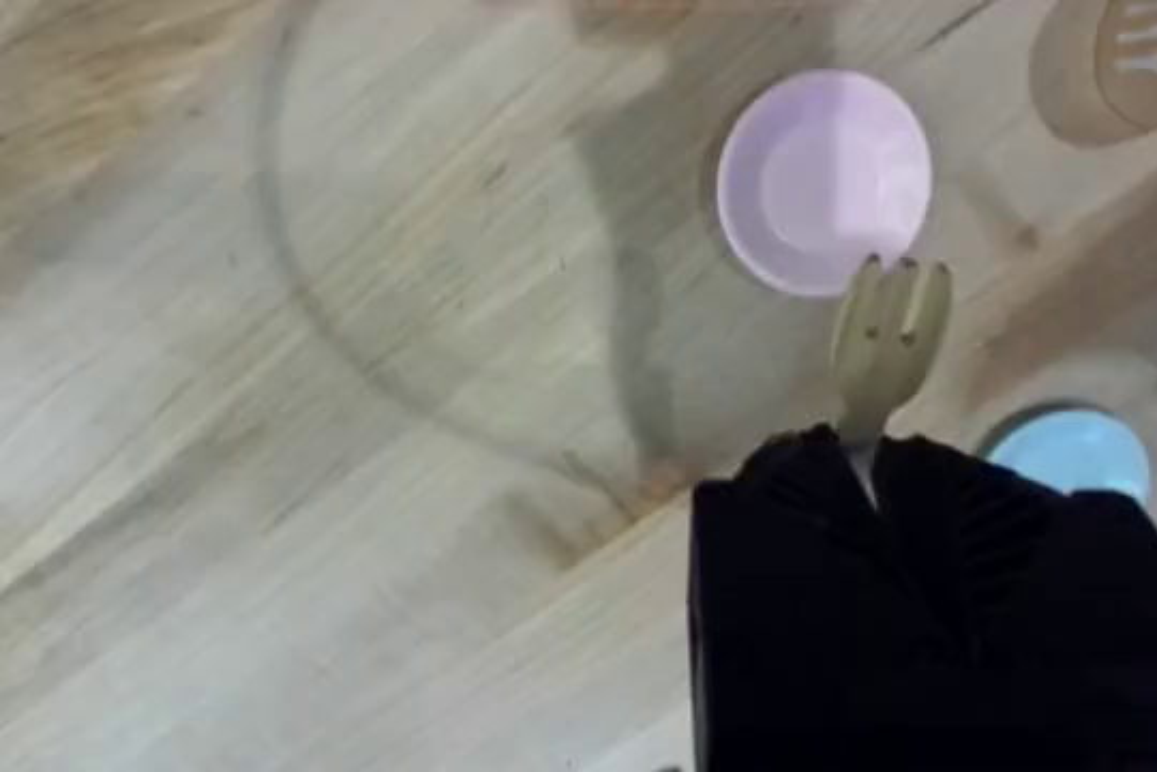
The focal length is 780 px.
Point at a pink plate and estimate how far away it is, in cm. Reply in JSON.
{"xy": [825, 164], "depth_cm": 28.8}
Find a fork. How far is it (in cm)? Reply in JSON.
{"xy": [896, 307], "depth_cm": 19.4}
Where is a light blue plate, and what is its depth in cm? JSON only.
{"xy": [1074, 449], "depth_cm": 33.7}
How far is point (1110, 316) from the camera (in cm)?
32.2
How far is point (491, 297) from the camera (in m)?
0.30
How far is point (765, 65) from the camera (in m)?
0.28
